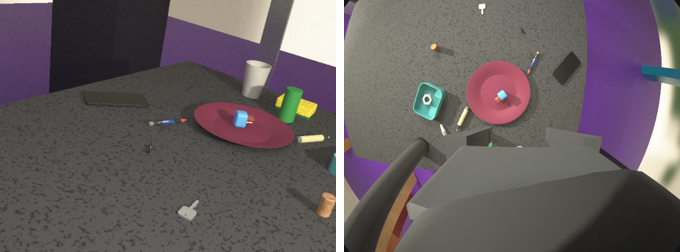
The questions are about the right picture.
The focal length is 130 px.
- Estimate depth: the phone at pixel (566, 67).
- Approx. 476 mm
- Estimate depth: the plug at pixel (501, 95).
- Approx. 443 mm
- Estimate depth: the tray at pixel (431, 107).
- Approx. 444 mm
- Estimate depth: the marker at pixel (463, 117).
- Approx. 469 mm
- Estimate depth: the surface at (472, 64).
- Approx. 424 mm
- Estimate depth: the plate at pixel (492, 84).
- Approx. 460 mm
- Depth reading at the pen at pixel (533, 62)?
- Approx. 449 mm
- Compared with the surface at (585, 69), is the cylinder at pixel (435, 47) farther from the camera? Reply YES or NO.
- NO
